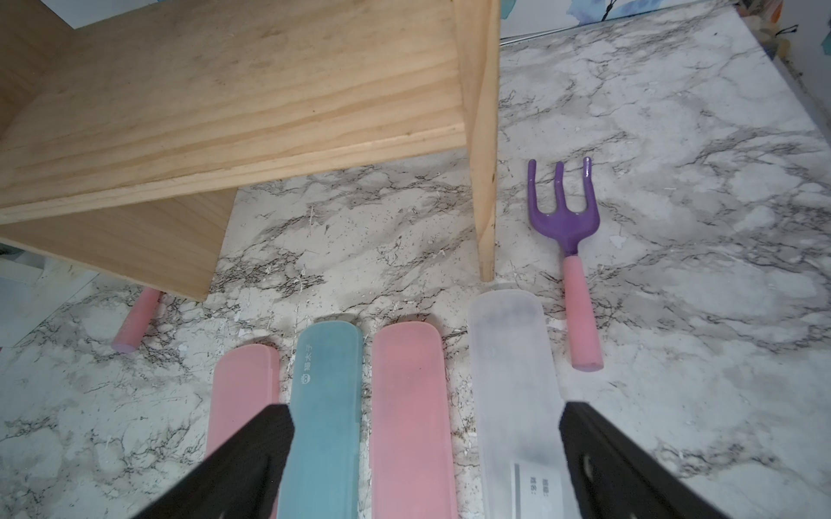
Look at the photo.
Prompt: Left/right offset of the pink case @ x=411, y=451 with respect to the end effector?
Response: Left by 0.012 metres.

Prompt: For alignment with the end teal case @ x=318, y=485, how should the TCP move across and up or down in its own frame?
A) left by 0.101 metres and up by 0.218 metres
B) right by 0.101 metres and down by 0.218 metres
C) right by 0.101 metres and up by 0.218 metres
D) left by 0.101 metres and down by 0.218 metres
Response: D

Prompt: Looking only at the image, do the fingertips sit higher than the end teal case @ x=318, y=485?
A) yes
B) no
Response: A

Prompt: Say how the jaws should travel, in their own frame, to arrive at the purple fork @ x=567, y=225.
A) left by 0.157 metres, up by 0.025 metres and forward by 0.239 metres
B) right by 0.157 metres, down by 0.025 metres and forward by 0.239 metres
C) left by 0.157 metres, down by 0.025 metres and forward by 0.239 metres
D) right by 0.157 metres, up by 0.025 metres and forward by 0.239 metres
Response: B

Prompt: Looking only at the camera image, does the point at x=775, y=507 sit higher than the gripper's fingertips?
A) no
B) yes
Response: A

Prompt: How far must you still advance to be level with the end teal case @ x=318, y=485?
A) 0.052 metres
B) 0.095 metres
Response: B

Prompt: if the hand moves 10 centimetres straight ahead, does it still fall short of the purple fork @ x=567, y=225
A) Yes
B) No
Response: A

